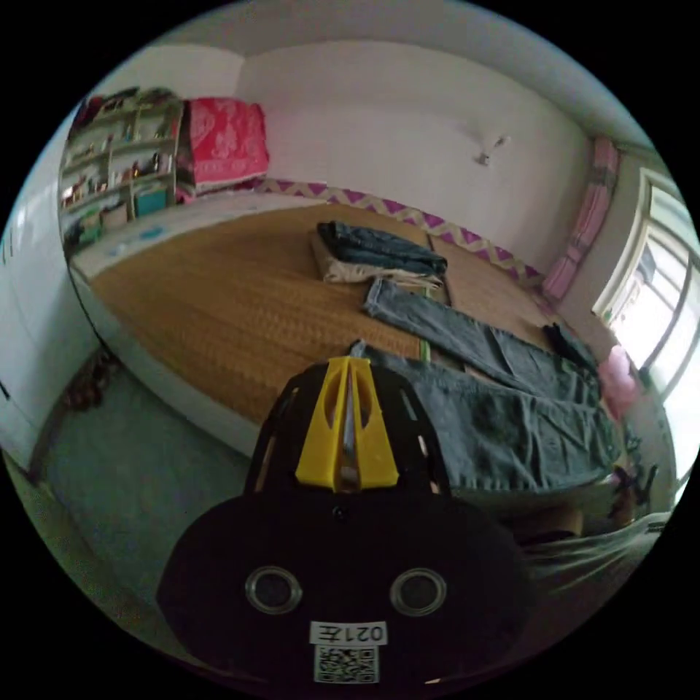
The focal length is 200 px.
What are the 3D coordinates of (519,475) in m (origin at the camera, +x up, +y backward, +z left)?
(-0.260, -0.316, -0.362)

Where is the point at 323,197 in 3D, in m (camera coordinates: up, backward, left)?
(1.876, -1.995, 0.370)

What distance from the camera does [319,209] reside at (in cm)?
152.6

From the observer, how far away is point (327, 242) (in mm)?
701

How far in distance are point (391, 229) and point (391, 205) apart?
0.775 m

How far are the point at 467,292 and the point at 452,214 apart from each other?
167.2 centimetres

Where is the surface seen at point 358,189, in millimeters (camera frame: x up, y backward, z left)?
(1915, -1909, -44)

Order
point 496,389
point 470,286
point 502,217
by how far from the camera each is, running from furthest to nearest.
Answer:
point 502,217
point 470,286
point 496,389

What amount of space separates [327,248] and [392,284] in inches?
11.06

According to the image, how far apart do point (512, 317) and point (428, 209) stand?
1.743 m

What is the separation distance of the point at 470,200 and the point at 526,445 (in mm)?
2586

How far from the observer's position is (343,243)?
63.0 centimetres

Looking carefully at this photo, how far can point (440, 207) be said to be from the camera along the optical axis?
6.173ft

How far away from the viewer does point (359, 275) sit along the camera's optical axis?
0.613 m

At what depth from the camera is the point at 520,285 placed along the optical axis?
1844 mm

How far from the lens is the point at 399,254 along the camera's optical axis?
0.687 m

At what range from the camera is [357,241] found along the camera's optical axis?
629 mm

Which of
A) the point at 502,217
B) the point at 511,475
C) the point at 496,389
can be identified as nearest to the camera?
the point at 511,475

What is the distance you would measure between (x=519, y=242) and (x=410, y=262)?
97.33 inches

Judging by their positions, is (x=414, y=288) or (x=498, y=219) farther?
(x=498, y=219)

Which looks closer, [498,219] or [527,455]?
[527,455]

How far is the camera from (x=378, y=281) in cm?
63.1
